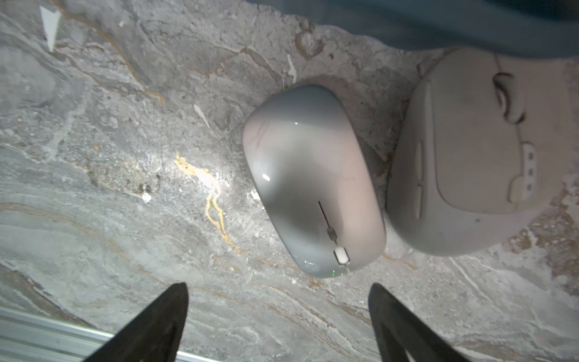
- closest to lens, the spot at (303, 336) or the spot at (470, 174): the spot at (470, 174)
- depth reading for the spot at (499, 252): 137 mm
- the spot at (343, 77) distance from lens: 105 mm
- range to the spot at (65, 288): 165 mm
